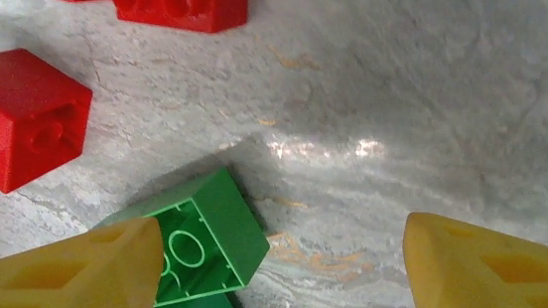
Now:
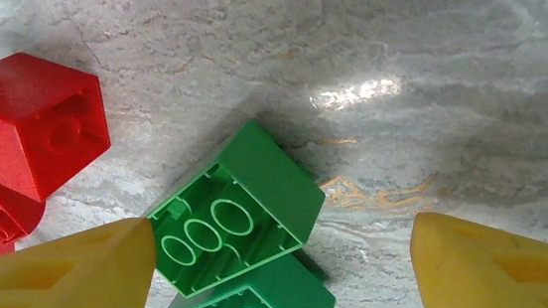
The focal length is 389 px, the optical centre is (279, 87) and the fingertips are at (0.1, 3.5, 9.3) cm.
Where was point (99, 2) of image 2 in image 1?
[119, 32]
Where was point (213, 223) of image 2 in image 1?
[168, 250]
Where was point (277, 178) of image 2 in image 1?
[235, 223]
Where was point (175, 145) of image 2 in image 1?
[145, 170]
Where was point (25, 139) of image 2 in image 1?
[14, 134]
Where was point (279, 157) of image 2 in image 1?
[240, 204]
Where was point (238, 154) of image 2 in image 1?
[208, 194]
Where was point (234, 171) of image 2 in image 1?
[201, 208]
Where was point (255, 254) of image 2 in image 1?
[195, 287]
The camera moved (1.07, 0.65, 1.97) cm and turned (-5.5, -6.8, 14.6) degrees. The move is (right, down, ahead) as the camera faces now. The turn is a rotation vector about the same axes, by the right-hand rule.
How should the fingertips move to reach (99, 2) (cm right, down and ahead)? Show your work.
Match in image 1: (119, 32)
Lens distortion: small
Without the rotation = (119, 32) rotated by (5.5, 6.8, -14.6) degrees = (156, 32)
Shift in x = 156 - 99 = 57 px
Pixels from centre = 156 - 279 = -123 px
Depth = (focal length * move right - pixels from centre * move ahead) / shift = (389 * 1.07 - (-123) * 1.97) / 57 = (416.23 - (-242.31)) / 57 = 658.54 / 57 = 11.6 cm
Right of the camera = (x - centre x) * depth / focal length = (99 - 279) * 11.6 / 389 = -5.4 cm
Down from the camera = (y - centre y) * depth / focal length = (2 - 87) * 11.6 / 389 = -2.5 cm
From the fingertips = (right, down, depth) - fingertips = (-5.4, -2.5, 11.6) - (0.1, 3.5, 9.3) = (-5.5, -6.0, 2.3) cm
Between the fingers? no
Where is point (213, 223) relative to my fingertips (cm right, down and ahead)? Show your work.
Match in image 1: (168, 250)
Lens distortion: small
Without the rotation = (168, 250) rotated by (5.5, 6.8, -14.6) degrees = (256, 221)
Shift in x = 256 - 213 = 43 px
Pixels from centre = 256 - 279 = -23 px
Depth = (focal length * move right - pixels from centre * move ahead) / shift = (389 * 1.07 - (-23) * 1.97) / 43 = (416.23 - (-45.31)) / 43 = 461.54 / 43 = 10.7 cm
Right of the camera = (x - centre x) * depth / focal length = (213 - 279) * 10.7 / 389 = -1.8 cm
Down from the camera = (y - centre y) * depth / focal length = (223 - 87) * 10.7 / 389 = 3.7 cm
From the fingertips = (right, down, depth) - fingertips = (-1.8, 3.7, 10.7) - (0.1, 3.5, 9.3) = (-1.9, 0.2, 1.4) cm
Between the fingers? maybe
